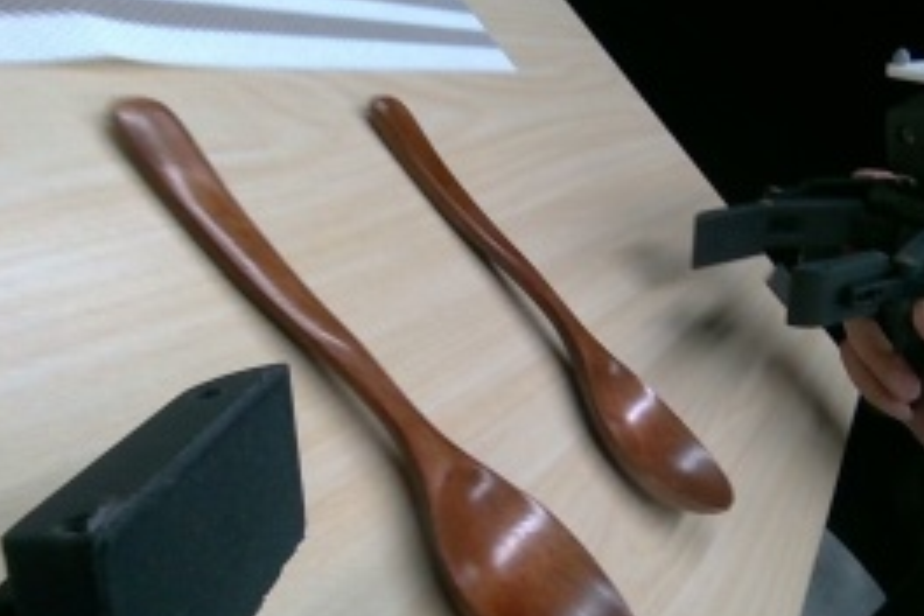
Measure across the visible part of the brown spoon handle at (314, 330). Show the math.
Physical span ≈ 11.1 cm
Endpoints: (123, 102), (422, 459)
Apparent span = √((422 − 123)² + (459 − 102)²) = 466 px
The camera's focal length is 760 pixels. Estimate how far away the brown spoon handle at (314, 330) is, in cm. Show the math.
Depth = focal length × physical span ÷ apparent span = 760 × 11.1 ÷ 466 = 18.1 cm
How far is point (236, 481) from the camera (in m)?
0.072
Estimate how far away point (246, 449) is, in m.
0.074
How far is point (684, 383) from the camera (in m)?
0.318
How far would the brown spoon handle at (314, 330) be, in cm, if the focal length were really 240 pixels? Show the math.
Depth = focal length × physical span ÷ apparent span = 240 × 11.1 ÷ 466 = 5.7 cm
